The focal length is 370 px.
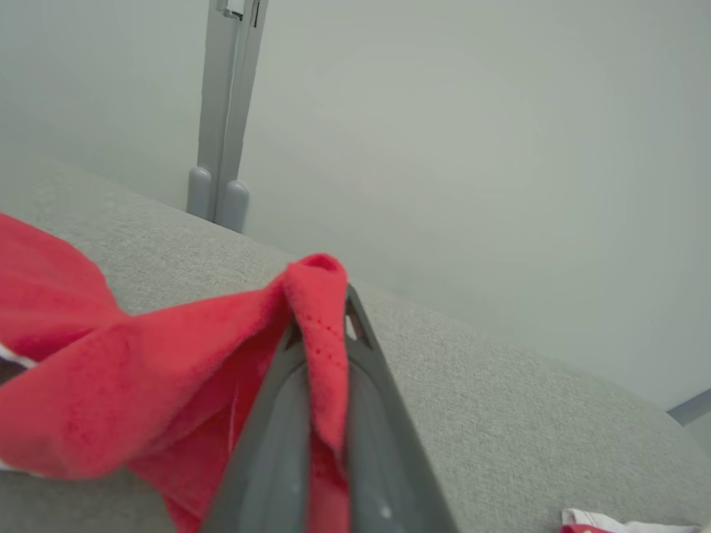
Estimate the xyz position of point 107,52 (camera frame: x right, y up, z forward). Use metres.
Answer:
(-0.363, 0.317, 0.491)

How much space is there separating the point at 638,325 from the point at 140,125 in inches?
34.42

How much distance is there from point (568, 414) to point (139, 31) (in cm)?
66.7

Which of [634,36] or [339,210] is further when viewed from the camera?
[339,210]

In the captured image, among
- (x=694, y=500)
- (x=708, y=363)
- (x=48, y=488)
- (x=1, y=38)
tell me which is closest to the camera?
(x=48, y=488)

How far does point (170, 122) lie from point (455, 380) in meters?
0.545

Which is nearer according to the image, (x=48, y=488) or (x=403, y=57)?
(x=48, y=488)

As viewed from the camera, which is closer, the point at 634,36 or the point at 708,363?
the point at 634,36

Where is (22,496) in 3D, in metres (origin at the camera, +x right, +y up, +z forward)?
(-0.136, -0.095, 0.131)

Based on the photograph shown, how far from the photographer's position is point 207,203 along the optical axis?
613 mm

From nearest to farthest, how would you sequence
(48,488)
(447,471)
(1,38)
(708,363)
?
1. (48,488)
2. (447,471)
3. (1,38)
4. (708,363)

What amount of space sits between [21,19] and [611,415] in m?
0.886

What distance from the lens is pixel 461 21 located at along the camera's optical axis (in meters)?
0.424

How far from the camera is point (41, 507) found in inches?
5.19

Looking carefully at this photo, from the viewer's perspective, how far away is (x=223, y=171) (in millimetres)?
582

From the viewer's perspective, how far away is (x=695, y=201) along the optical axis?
0.508 metres

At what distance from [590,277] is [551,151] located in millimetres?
222

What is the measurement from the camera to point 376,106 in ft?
1.608

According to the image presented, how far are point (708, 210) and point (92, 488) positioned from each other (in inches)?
27.74

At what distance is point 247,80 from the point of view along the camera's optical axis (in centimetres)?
49.2

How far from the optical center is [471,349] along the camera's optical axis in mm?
319

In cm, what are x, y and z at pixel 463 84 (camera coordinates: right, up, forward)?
(13.1, 22.3, 46.1)

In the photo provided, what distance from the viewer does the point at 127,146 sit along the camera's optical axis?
22.72 inches
